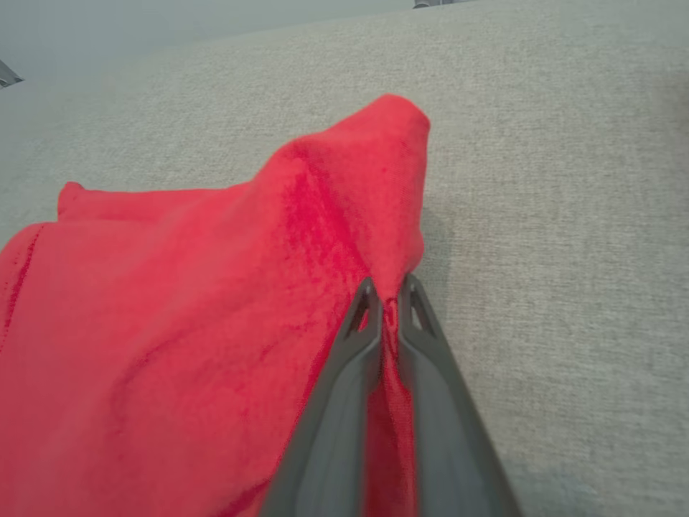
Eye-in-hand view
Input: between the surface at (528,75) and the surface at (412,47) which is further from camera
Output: surface at (412,47)
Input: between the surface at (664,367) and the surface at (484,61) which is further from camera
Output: surface at (484,61)
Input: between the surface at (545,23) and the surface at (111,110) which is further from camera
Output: surface at (111,110)
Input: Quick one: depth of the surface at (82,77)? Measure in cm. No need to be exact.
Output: 38
